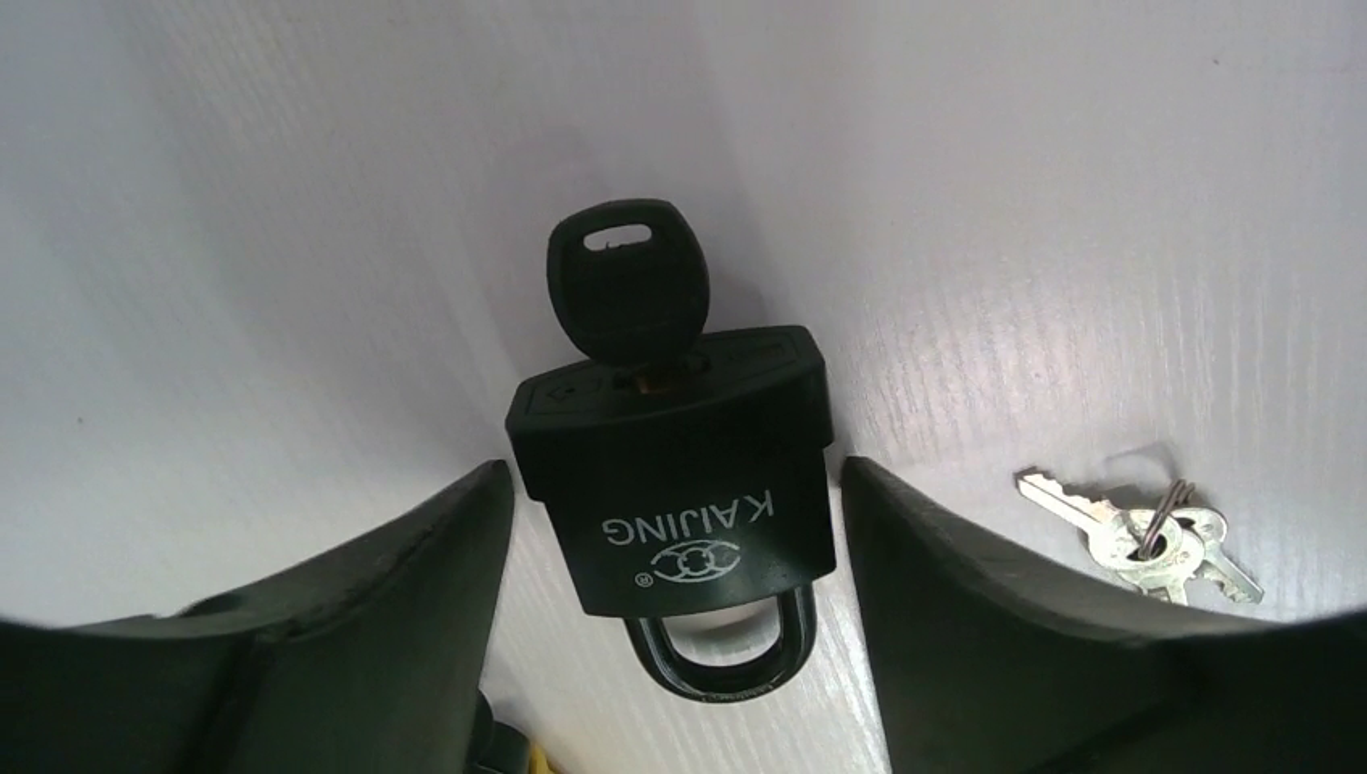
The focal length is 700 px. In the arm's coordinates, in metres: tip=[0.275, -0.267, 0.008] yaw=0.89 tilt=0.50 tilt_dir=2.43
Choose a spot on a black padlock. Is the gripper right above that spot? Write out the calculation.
Black padlock: pixel (671, 434)
Where the gripper would land: (676, 471)
Gap right in the picture ≈ -0.001 m
Gap up in the picture ≈ 0.021 m
Picture right, in the arm's axes = (cos(yaw), sin(yaw)) = (cos(0.89), sin(0.89)) = (0.629, 0.777)
Picture up, in the arm's axes = (-sin(yaw), cos(yaw)) = (-0.777, 0.629)
Move = gap right * picture right + gap up * picture up = -0.001 * (0.629, 0.777) + 0.021 * (-0.777, 0.629) = (-0.017, 0.012) m
Goal = tip + move = (0.275, -0.267) + (-0.017, 0.012) = (0.258, -0.255) m
Distance to move = sqrt((-0.017)^2 + 0.012^2) = 0.021 m
Lined up (within 0.02 m)? 0.021 >= 0.02, so no
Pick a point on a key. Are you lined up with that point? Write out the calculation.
Key: pixel (1208, 523)
Where the gripper would land: (676, 471)
Gap right in the picture ≈ 0.119 m
Gap up in the picture ≈ -0.014 m
Picture right, in the arm's axes = (cos(yaw), sin(yaw)) = (cos(0.89), sin(0.89)) = (0.629, 0.777)
Picture up, in the arm's axes = (-sin(yaw), cos(yaw)) = (-0.777, 0.629)
Move = gap right * picture right + gap up * picture up = 0.119 * (0.629, 0.777) + (-0.014) * (-0.777, 0.629) = (0.086, 0.084) m
Goal = tip + move = (0.275, -0.267) + (0.086, 0.084) = (0.361, -0.183) m
Distance to move = sqrt(0.086^2 + 0.084^2) = 0.120 m
Lined up (within 0.02 m)? 0.120 >= 0.02, so no
